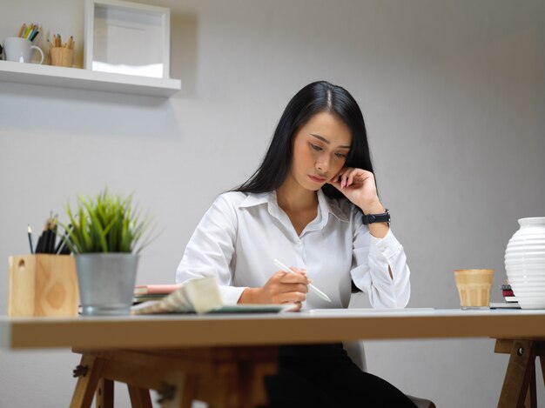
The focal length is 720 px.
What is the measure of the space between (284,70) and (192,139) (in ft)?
1.94

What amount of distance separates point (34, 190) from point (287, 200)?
47.0 inches

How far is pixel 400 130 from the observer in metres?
3.68

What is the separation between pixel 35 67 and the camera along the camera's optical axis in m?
2.79

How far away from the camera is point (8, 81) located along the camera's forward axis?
9.39 ft

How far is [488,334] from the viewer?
38.3 inches

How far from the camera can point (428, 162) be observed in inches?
147

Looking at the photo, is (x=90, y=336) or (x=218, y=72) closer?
(x=90, y=336)

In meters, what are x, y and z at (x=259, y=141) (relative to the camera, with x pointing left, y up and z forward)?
(0.06, 0.29, 3.34)

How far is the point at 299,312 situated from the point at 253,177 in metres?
1.05

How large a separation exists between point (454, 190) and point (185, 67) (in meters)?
1.56

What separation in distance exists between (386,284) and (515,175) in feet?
7.15

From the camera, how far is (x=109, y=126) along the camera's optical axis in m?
3.03

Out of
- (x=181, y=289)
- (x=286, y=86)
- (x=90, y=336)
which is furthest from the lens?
(x=286, y=86)

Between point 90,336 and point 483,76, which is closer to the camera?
point 90,336

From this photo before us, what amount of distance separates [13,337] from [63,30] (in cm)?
245

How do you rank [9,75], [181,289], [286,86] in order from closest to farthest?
[181,289], [9,75], [286,86]

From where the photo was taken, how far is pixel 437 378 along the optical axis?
3623 millimetres

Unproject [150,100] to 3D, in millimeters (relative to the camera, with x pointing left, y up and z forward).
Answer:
(527, 446, 3113)

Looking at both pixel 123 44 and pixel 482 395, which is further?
pixel 482 395

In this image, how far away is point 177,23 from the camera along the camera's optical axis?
3188mm

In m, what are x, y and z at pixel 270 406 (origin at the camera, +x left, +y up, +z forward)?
(0.00, -0.37, 1.31)

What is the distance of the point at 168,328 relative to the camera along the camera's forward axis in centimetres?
79
